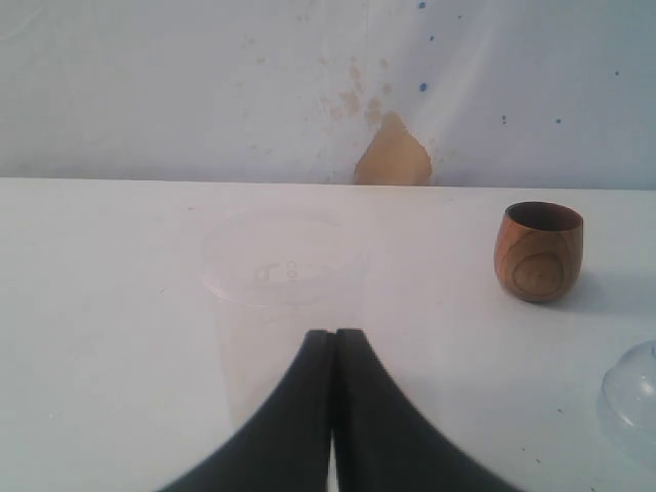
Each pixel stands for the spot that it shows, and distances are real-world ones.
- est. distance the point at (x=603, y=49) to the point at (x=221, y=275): 25.7 in
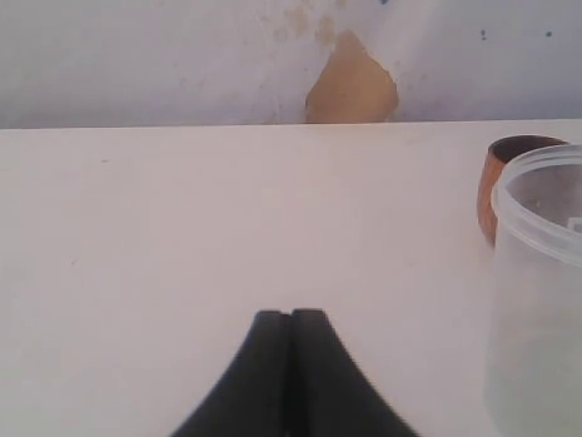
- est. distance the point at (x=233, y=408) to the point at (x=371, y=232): 17.1 in
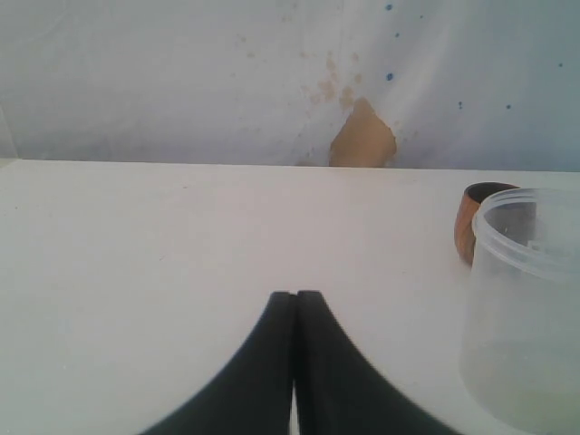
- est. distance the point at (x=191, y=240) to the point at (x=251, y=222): 3.2 in
